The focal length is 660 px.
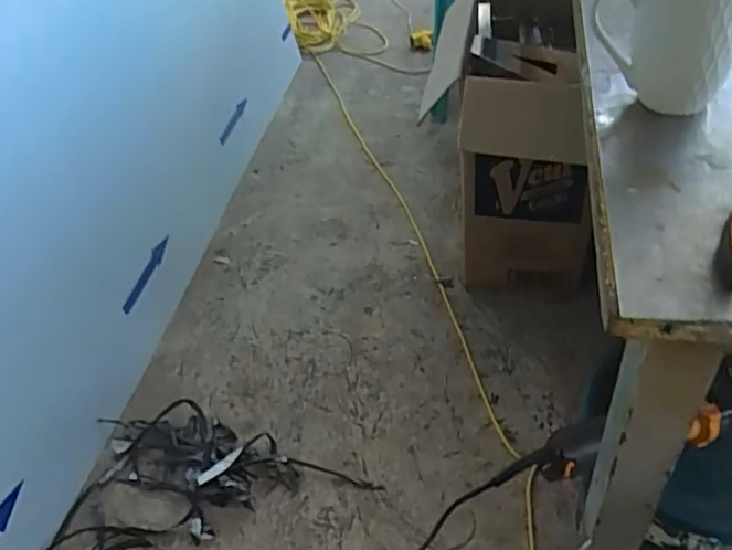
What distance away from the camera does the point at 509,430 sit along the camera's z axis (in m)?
1.17

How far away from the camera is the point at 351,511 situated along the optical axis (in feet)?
3.58

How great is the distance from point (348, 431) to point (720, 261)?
36.60 inches

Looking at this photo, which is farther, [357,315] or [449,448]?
[357,315]

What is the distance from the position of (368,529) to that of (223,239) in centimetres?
84.0

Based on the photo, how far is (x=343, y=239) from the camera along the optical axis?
1.59 meters

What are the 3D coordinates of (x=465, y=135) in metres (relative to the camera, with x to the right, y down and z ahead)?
(0.166, -0.230, 1.093)

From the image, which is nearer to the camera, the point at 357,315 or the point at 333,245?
the point at 357,315

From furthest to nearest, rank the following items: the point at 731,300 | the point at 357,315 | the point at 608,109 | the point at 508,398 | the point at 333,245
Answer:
the point at 333,245, the point at 357,315, the point at 508,398, the point at 608,109, the point at 731,300

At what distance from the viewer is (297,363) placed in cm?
133.5

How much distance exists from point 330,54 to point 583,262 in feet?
4.36

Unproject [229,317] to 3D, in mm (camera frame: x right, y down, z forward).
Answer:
(-286, 92, 1425)

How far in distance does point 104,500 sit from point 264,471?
10.70 inches

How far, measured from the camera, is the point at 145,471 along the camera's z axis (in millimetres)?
1185

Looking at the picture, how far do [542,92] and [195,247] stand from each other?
0.94 metres

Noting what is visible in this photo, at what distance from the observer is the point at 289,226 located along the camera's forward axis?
1662 millimetres

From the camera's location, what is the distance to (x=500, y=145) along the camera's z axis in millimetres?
1098

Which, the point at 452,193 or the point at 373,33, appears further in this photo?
the point at 373,33

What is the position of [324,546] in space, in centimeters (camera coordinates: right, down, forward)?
(-6.8, 44.2, 105.8)

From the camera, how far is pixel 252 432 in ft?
4.04

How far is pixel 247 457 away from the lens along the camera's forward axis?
3.850ft

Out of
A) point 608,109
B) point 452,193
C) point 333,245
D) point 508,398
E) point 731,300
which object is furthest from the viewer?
point 452,193

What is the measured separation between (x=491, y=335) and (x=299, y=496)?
1.640ft
